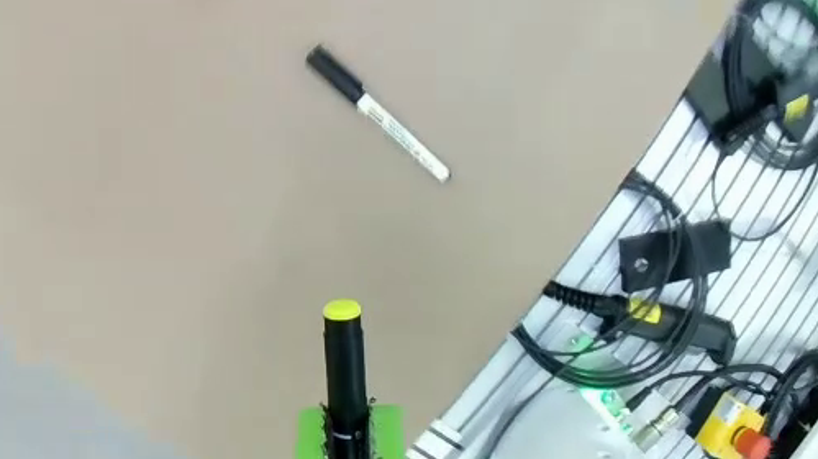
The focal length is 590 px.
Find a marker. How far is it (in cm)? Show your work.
Location: (333, 71)
Opposite edges: (310, 51), (448, 178)
Span in the image = √((448 − 310)² + (178 − 51)²) = 188 px
Real span ≈ 14.0 cm
Depth = focal length × real span ÷ span in the image = 590 × 14.0 ÷ 188 = 43.9 cm
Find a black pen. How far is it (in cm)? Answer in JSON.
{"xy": [343, 336], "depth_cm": 13.2}
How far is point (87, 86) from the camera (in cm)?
43.0
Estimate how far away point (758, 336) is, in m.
0.616
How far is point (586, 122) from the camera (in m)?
0.428
